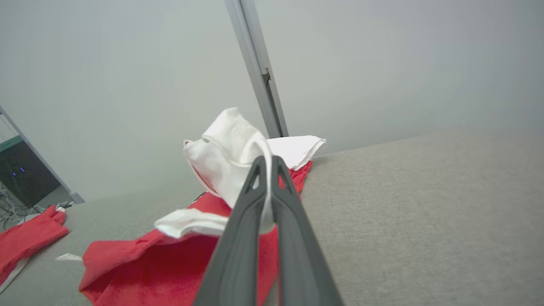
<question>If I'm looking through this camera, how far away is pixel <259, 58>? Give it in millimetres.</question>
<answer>559</answer>
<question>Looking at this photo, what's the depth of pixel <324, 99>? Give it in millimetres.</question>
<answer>587</answer>
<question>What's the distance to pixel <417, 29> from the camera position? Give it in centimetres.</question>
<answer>47.6</answer>
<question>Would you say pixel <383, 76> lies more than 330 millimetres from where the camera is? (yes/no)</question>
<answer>yes</answer>
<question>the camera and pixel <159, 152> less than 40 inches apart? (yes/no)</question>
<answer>yes</answer>
